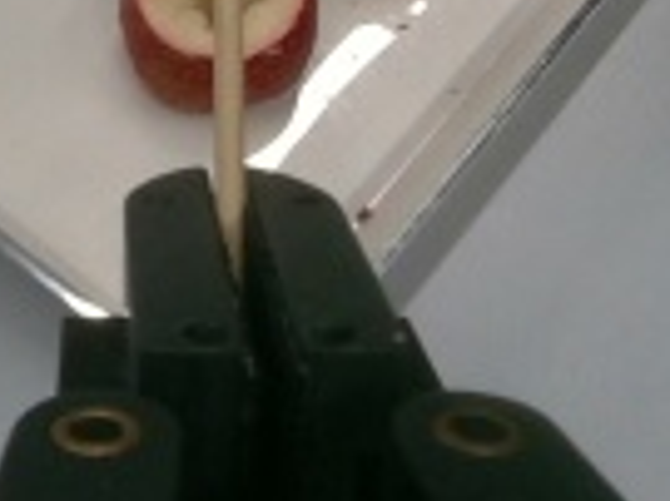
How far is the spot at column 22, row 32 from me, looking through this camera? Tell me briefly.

It's 0.178 m away.

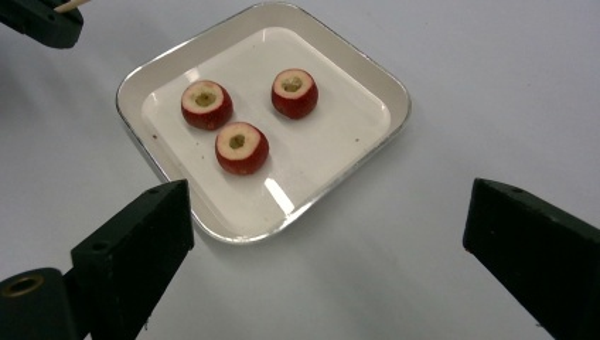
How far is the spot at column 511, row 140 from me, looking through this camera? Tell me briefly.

It's 0.198 m away.

